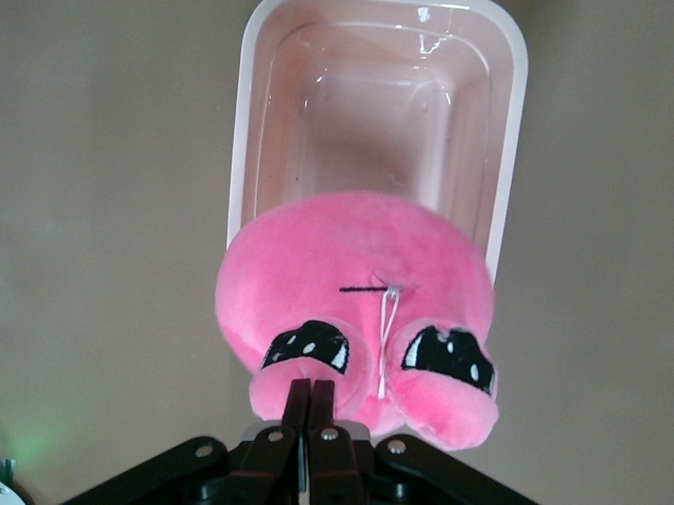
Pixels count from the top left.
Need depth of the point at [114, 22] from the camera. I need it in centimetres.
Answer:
Approx. 46.7 centimetres.
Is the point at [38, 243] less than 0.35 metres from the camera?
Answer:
No.
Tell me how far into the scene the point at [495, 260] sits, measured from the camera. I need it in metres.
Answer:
Approx. 0.352 metres.
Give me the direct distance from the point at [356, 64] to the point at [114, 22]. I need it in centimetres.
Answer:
Approx. 28.6 centimetres.
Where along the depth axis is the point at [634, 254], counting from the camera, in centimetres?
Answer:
Approx. 48.5 centimetres.
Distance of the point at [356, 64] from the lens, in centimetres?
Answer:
Approx. 45.2 centimetres.
